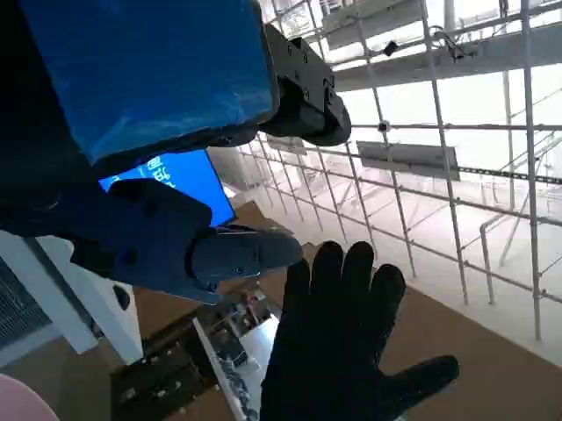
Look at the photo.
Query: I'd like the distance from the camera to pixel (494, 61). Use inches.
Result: 76.3 in.
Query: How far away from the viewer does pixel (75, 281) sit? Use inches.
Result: 33.4 in.
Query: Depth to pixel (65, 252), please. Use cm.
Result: 83.3 cm.
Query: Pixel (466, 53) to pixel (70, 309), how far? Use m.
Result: 2.372 m.
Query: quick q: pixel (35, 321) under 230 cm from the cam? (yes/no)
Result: Yes.
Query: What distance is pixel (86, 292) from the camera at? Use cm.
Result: 86.2 cm.
